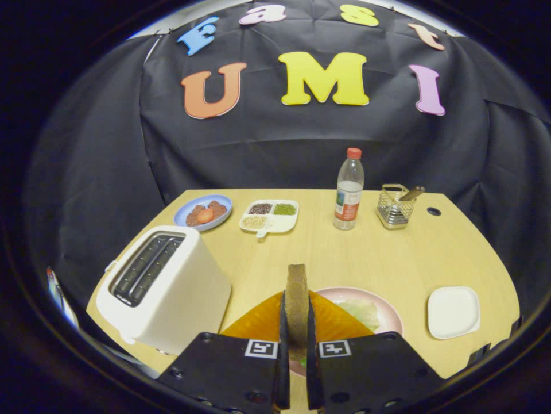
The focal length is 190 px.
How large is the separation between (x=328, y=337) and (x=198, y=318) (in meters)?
0.203

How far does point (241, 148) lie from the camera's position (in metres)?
0.760

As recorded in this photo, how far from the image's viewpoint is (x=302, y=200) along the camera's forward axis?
0.623 m

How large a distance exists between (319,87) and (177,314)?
0.864 m

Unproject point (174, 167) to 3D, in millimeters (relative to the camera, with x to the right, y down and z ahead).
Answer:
(-531, -234, 831)

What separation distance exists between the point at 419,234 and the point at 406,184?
1.497 ft

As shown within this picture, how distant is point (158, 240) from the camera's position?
0.822 ft

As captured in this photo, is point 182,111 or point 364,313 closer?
point 364,313

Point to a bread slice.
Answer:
[296,299]

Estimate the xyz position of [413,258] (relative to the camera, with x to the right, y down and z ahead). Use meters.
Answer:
(0.323, 0.141, 0.333)

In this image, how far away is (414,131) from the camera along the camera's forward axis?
577mm

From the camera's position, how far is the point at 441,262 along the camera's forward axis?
293 millimetres

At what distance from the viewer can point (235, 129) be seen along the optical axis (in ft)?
2.359

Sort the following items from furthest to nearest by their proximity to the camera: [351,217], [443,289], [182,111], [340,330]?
[182,111], [351,217], [443,289], [340,330]

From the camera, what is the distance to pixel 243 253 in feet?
1.387

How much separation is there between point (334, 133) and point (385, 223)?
1.552ft

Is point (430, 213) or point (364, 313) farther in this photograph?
point (430, 213)

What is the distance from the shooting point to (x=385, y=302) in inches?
8.93
